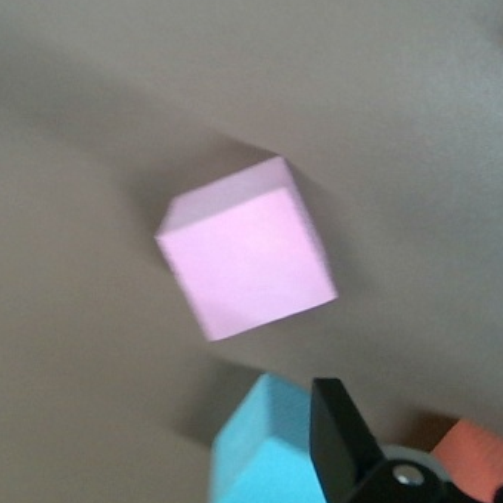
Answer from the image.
Which would survive longer if the image were gradually cropped from the left: the orange block at 481,462 or the light blue block at 265,484?
A: the light blue block B: the orange block
=> B
Between the orange block at 481,462 and the light blue block at 265,484, which would max() with key set to pixel x return, the light blue block at 265,484 or the orange block at 481,462?
A: the light blue block B: the orange block
=> B
Would the purple block at 238,241 have a smaller row number than the orange block at 481,462 in an image array where row 0 is the top?
A: yes B: no
=> A
